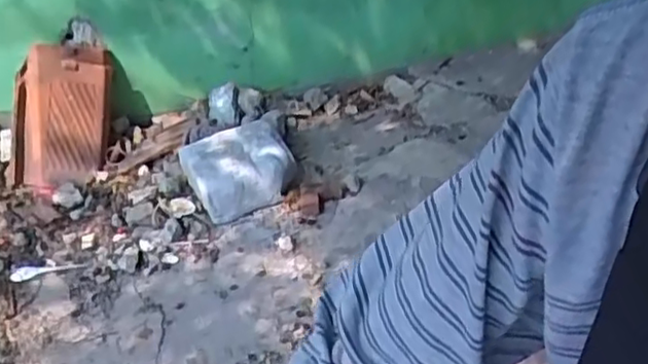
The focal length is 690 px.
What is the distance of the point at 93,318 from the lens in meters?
1.320

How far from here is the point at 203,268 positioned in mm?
1418

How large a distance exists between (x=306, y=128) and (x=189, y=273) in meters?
0.549

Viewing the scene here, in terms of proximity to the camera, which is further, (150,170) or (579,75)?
(150,170)

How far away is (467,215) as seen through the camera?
0.370 metres

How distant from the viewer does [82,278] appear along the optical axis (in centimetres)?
139.7

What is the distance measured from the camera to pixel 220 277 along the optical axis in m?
1.391

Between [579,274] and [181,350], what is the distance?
1026 mm

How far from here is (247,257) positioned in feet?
4.693

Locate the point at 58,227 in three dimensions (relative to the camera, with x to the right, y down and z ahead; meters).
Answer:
(-0.583, 0.100, 1.507)

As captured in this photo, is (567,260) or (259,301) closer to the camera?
(567,260)

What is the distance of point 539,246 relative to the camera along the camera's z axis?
0.340 metres

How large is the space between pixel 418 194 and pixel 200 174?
0.487 m

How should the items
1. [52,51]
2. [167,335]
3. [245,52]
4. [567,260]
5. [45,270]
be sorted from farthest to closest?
1. [245,52]
2. [52,51]
3. [45,270]
4. [167,335]
5. [567,260]

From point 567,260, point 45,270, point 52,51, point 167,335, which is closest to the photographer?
point 567,260

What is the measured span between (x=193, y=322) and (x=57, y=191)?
52.8 centimetres

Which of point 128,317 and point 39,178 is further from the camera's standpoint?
point 39,178

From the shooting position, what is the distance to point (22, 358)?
1.247 m

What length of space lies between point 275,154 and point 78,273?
484 millimetres

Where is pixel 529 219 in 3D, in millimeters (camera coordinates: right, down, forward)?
(99, 18, 332)

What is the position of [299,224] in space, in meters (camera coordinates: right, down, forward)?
(-0.052, 0.092, 1.488)

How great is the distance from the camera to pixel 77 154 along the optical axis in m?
1.646

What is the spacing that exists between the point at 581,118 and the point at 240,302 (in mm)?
1109
